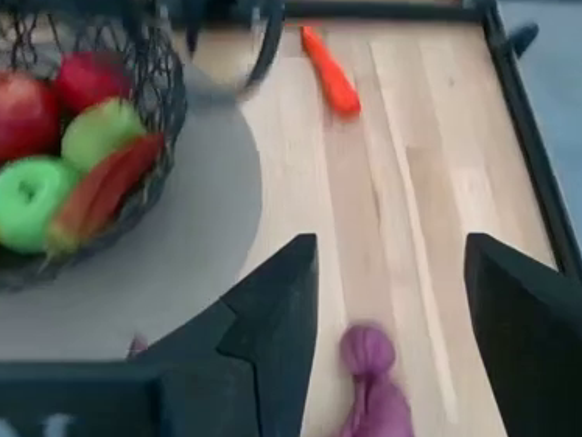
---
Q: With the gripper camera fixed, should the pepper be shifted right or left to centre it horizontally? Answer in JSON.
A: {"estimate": "right"}
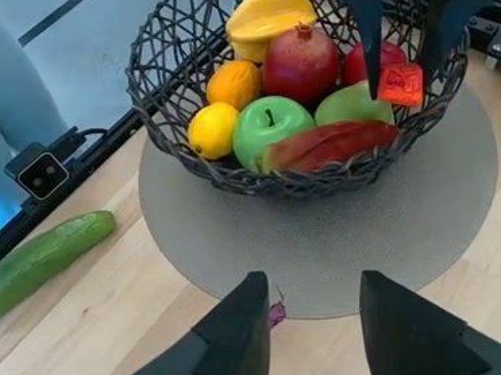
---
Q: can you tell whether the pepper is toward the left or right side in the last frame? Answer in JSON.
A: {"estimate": "right"}
